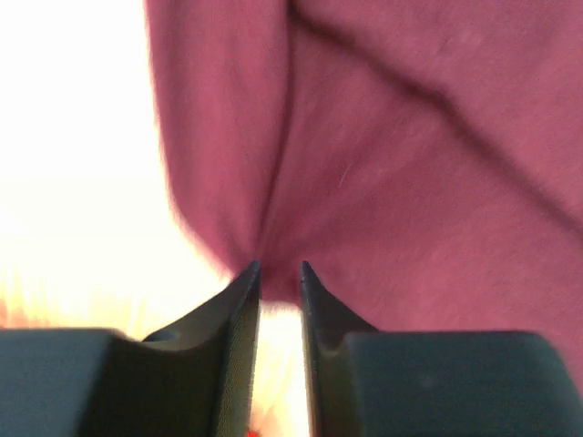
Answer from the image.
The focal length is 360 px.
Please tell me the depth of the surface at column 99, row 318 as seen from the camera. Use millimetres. 261
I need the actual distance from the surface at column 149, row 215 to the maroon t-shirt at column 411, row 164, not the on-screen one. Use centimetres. 15.1
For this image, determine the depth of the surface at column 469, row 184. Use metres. 0.155
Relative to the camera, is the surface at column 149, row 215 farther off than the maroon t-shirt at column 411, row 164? yes
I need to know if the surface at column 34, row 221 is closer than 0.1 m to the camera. no
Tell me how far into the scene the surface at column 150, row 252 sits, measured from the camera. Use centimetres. 22.6
